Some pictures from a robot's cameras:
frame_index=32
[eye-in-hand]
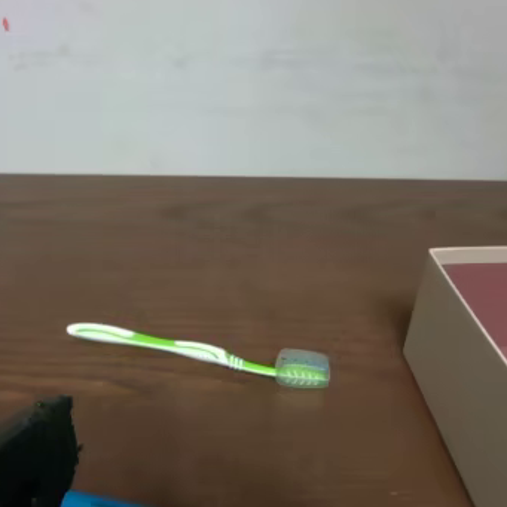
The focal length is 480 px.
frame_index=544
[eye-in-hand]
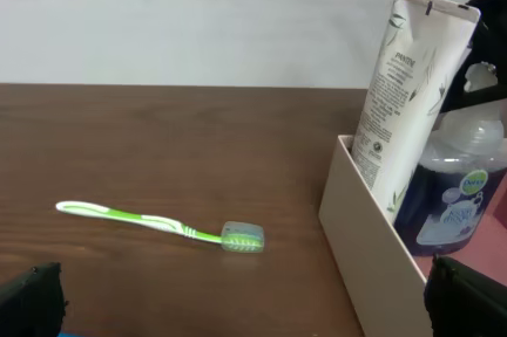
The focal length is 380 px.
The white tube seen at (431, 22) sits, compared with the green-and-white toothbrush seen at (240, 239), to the right in the photo.
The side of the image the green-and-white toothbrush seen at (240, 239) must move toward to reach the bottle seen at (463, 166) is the right.
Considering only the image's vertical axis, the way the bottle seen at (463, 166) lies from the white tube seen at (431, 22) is down.
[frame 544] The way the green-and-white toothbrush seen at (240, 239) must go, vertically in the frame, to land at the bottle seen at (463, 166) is up.
